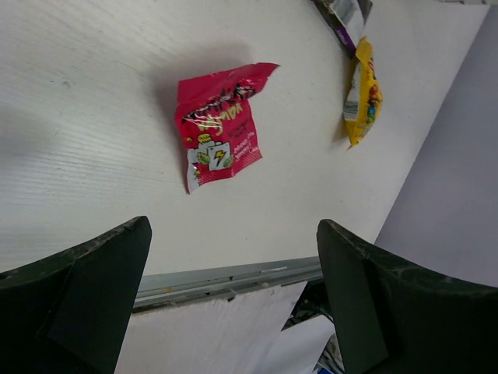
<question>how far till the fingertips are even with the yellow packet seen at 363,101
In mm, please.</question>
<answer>233 millimetres</answer>
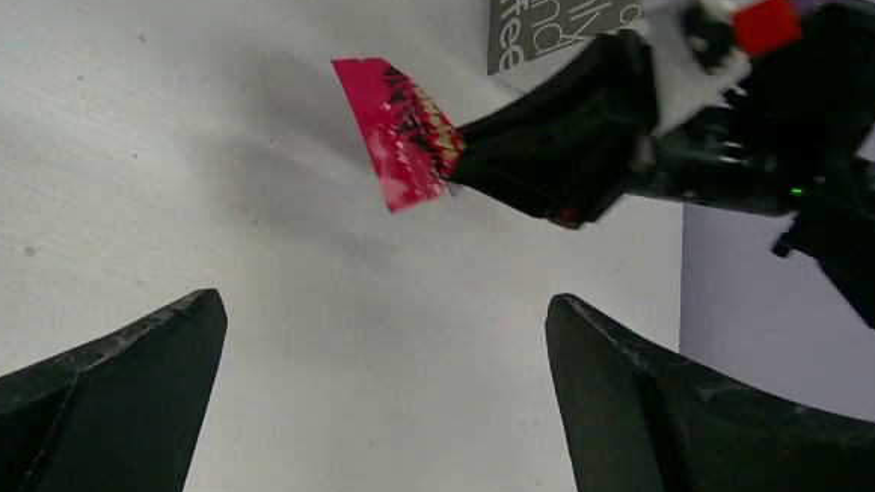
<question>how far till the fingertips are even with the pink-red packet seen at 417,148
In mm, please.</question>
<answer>159 millimetres</answer>
